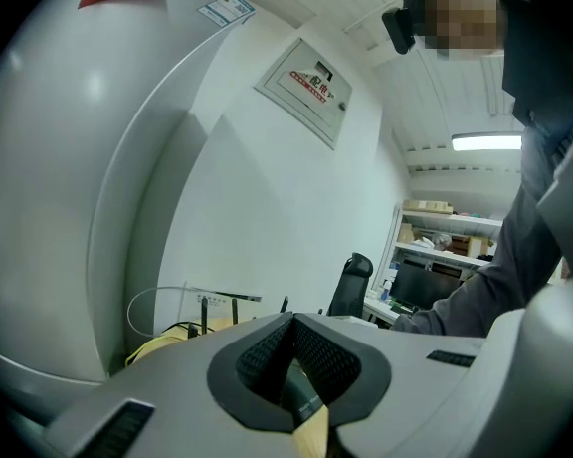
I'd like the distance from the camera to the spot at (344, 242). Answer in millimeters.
Around 870 millimeters.
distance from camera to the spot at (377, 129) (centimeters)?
The spot at (377, 129) sits about 97.5 centimeters away.
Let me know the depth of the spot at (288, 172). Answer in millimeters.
623 millimeters from the camera.
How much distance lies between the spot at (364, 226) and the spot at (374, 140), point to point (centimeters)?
79.1 centimeters
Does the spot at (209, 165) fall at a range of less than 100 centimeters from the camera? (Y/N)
Y
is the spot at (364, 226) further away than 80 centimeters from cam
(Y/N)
Y
